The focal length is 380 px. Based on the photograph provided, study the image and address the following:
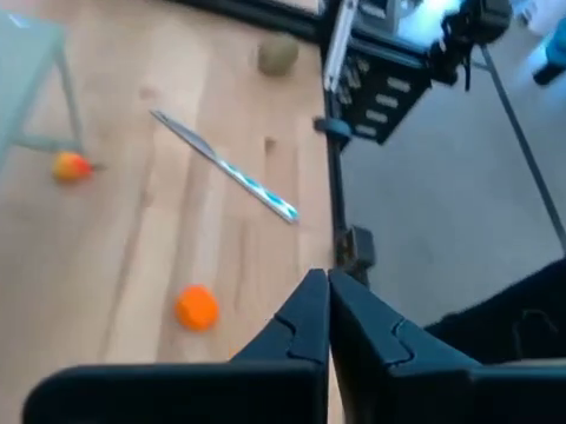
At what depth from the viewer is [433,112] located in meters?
2.320

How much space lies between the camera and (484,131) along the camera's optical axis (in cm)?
238.9

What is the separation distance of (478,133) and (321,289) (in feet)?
8.579

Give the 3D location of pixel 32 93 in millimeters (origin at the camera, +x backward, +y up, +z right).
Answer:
(-275, 85, -180)

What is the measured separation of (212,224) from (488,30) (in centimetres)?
58.0

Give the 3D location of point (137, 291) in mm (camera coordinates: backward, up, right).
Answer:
(-371, -77, -141)

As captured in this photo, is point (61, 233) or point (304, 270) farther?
point (304, 270)

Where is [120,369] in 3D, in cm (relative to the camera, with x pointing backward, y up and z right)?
(-3.6, -1.5, -1.5)

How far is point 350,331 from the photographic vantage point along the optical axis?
0.077 meters

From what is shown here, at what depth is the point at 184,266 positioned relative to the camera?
398 mm

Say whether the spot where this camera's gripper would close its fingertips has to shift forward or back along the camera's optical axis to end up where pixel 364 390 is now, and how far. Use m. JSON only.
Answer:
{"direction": "back", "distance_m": 0.041}

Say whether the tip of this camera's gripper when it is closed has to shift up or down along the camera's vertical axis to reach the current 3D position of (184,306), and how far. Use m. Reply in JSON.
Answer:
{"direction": "down", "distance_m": 0.066}

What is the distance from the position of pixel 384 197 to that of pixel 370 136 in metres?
1.000

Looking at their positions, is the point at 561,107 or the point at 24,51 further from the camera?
the point at 561,107

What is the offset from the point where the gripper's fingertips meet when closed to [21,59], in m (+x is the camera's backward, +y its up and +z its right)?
(-0.171, 0.132, -0.203)

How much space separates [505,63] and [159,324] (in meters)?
3.487

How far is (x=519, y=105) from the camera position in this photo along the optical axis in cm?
270.9

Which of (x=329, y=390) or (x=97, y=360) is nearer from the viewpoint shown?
(x=97, y=360)

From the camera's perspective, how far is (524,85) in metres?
2.896

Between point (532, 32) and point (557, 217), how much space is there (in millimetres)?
2309

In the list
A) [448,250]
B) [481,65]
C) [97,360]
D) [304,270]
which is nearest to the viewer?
[97,360]

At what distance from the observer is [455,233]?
1.832 metres

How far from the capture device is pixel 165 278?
38.6cm

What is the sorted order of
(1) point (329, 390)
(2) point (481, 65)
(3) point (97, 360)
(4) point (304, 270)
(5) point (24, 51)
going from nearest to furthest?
(5) point (24, 51), (3) point (97, 360), (1) point (329, 390), (4) point (304, 270), (2) point (481, 65)

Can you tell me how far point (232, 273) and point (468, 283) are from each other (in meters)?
1.586

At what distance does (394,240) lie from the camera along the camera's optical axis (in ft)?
5.545

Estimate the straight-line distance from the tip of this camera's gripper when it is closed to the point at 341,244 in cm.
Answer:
34.1
